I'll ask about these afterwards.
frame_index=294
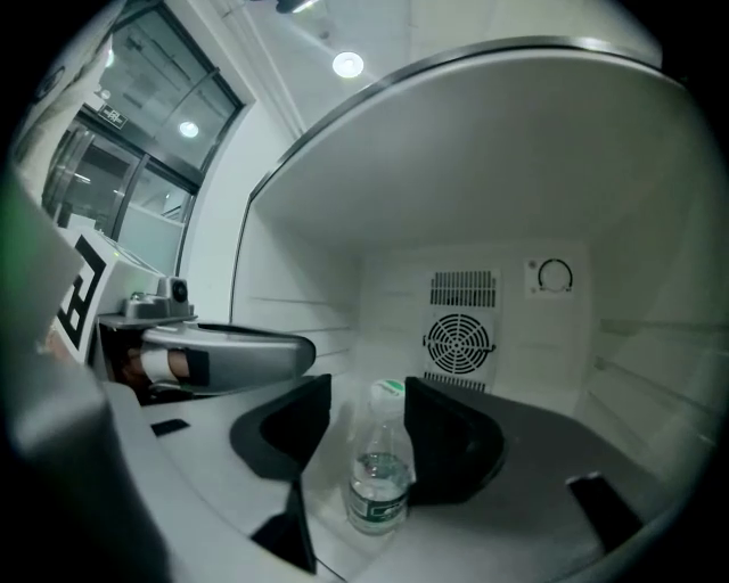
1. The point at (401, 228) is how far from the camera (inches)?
7.5 in
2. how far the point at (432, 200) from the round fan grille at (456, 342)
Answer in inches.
6.7 in
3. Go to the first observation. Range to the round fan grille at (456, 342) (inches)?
8.0 in
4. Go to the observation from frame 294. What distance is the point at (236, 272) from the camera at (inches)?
6.3 in
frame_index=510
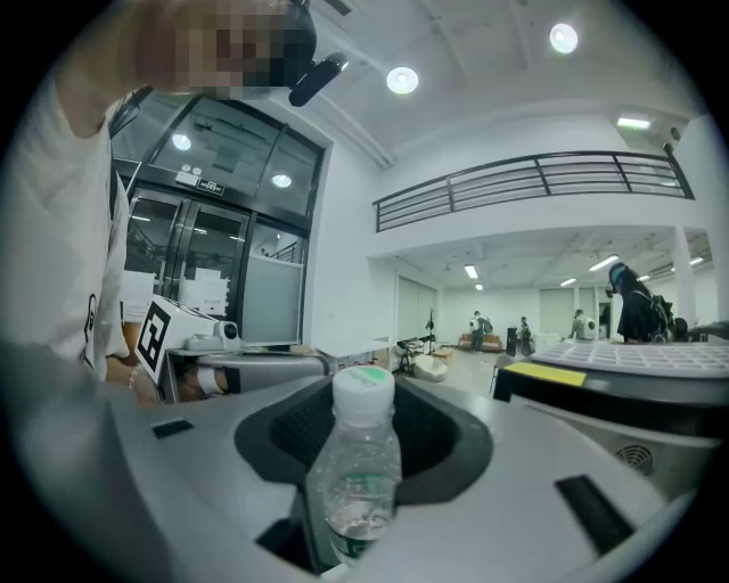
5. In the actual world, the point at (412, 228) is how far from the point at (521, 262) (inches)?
115.3 in
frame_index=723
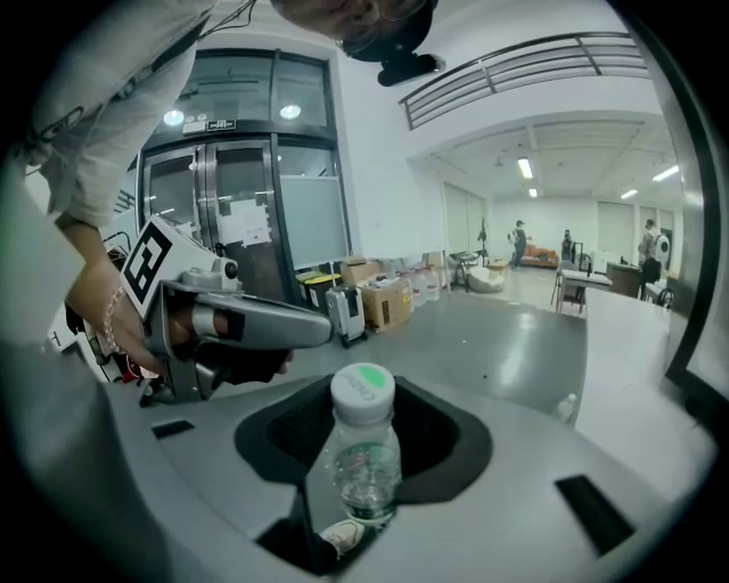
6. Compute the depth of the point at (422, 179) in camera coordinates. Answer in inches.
111.5 in
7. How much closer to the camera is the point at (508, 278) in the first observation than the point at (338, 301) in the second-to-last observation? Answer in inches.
103.8 in
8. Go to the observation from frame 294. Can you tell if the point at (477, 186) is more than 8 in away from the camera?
no
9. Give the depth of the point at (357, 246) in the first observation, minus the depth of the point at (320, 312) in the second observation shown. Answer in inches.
-89.7 in
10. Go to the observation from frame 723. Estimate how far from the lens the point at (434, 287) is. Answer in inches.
96.0 in
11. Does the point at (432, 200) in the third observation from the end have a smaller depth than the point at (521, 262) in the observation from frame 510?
yes
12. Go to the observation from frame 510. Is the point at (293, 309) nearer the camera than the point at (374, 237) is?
yes
